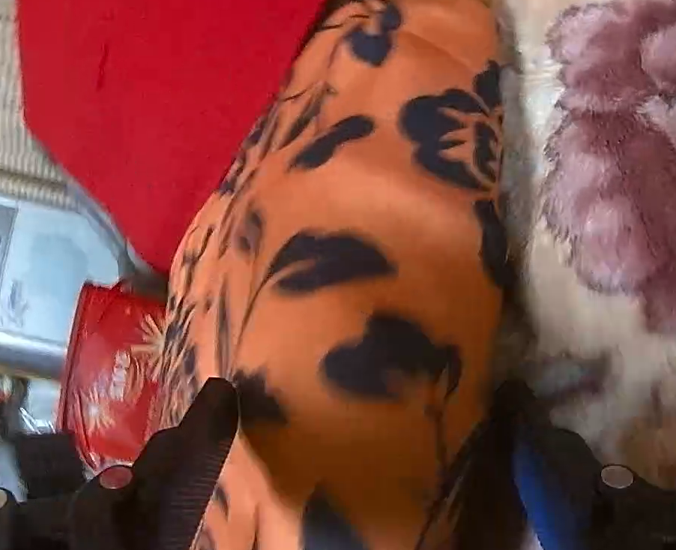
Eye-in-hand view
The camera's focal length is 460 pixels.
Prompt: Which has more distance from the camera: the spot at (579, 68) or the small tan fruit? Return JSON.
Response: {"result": null}

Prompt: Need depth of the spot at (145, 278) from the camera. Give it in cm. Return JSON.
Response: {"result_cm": 99}

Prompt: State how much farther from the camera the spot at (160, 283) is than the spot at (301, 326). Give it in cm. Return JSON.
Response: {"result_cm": 82}

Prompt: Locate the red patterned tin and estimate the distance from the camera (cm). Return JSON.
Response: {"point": [111, 371], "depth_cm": 73}

